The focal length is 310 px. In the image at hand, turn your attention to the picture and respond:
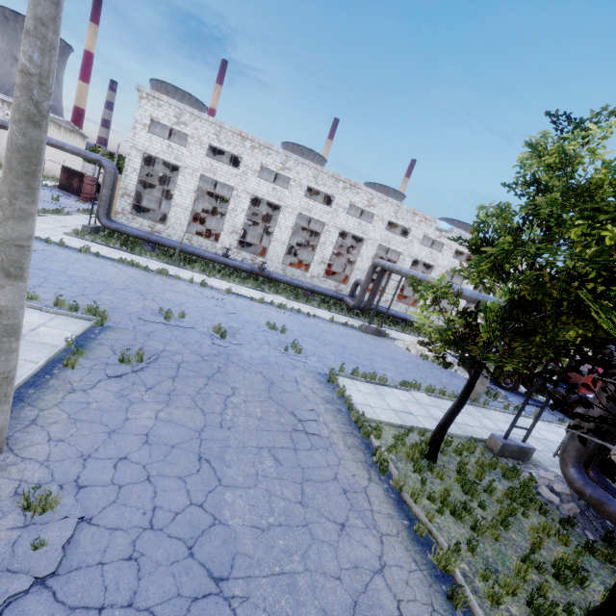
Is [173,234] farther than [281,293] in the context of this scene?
Yes

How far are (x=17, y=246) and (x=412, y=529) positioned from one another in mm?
8781

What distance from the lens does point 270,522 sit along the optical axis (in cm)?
569

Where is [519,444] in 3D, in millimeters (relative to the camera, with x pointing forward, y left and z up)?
(11578, -7942, -5120)

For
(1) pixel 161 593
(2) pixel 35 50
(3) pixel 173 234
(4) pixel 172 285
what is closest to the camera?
(2) pixel 35 50

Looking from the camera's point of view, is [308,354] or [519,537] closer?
[519,537]

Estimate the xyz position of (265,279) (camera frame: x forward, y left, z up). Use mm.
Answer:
(27812, 3868, 2564)

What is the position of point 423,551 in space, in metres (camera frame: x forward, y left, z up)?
(6.27, -2.36, -4.94)

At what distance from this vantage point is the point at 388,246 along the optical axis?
1266 inches

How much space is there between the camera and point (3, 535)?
413 cm

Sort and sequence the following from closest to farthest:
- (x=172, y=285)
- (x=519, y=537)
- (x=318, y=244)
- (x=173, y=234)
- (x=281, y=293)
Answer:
1. (x=519, y=537)
2. (x=172, y=285)
3. (x=281, y=293)
4. (x=173, y=234)
5. (x=318, y=244)

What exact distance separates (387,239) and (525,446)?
934 inches

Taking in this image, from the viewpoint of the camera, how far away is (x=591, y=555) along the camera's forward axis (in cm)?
793

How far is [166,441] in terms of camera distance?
663 cm

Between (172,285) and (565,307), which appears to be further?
(172,285)

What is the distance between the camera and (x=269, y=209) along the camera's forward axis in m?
44.8

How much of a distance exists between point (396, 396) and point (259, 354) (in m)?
6.20

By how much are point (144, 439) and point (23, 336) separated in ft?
16.6

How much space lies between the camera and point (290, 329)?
1717cm

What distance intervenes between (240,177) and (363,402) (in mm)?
22862

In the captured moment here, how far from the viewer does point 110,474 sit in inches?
215

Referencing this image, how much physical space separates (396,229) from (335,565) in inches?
1788

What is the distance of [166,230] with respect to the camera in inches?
1057
